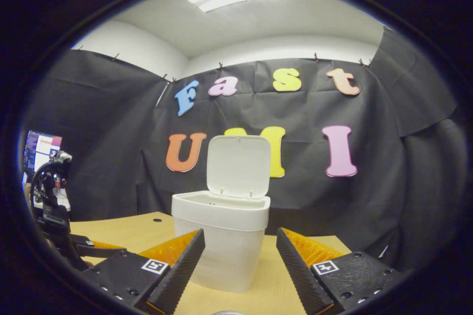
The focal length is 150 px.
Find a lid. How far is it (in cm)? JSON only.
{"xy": [238, 172], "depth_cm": 43.5}
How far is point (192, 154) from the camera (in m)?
0.910
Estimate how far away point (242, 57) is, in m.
1.217
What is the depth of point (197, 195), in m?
0.383
